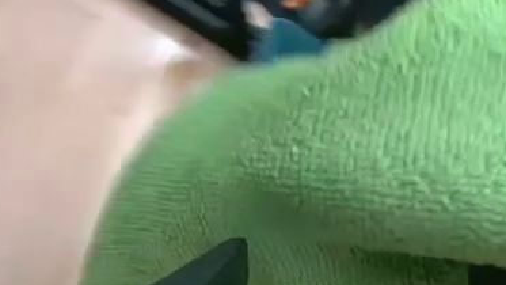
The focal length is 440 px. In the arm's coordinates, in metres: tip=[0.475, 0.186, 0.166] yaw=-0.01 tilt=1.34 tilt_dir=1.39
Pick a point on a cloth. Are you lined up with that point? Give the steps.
Cloth: at (425, 175)
Where the gripper would land if lowered vertically: (360, 252)
Offset right in the picture ≈ -0.011 m (measured parallel to the ground, though from here the point appears right of the landing spot)
Offset up in the picture ≈ -0.010 m (measured parallel to the ground, though from here the point appears above the landing spot)
Picture right, in the arm's axes = (cos(yaw), sin(yaw)) = (cos(-0.01), sin(-0.01)) = (1.000, -0.010)
Picture up, in the arm's axes = (-sin(yaw), cos(yaw)) = (0.010, 1.000)
Move = offset right * picture right + offset up * picture up = -0.011 * (1.000, -0.010) + (-0.010) * (0.010, 1.000) = (-0.011, -0.010) m
Target = tip + move = (0.475, 0.186) + (-0.011, -0.010) = (0.464, 0.176) m
Length of the move = sqrt((-0.011)^2 + (-0.010)^2) = 0.015 m
Lined up (within 0.02 m)? 0.015 < 0.02, so yes
